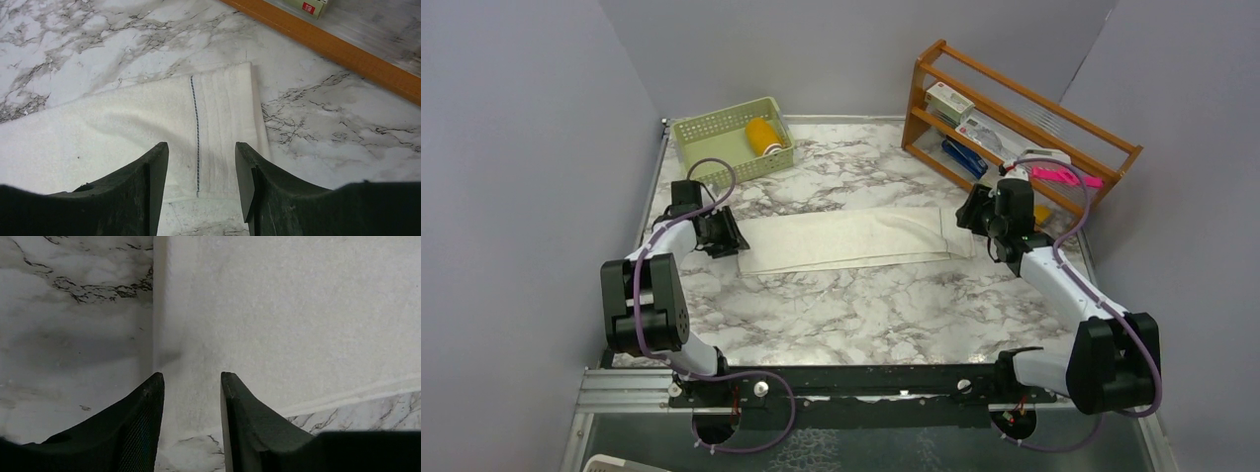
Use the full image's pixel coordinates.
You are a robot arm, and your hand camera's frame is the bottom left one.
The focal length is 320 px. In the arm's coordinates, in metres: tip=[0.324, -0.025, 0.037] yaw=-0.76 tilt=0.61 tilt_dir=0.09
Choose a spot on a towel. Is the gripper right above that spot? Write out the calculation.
Towel: at (332, 300)
Where the gripper would land: (174, 357)
Error right in the image ≈ 0.104 m
Error up in the image ≈ 0.020 m
Image right, in the arm's axes = (cos(yaw), sin(yaw)) = (cos(-0.76), sin(-0.76)) = (0.725, -0.689)
Image up, in the arm's axes = (-sin(yaw), cos(yaw)) = (0.689, 0.725)
Move = error right · image right + error up · image up = 0.104 · (0.725, -0.689) + 0.020 · (0.689, 0.725) = (0.089, -0.057) m
Goal = tip + move = (0.324, -0.025) + (0.089, -0.057) = (0.413, -0.082) m
Distance to move = √(0.089² + (-0.057)²) = 0.106 m
Lined up (within 0.02 m)? 0.106 ≥ 0.02, so no
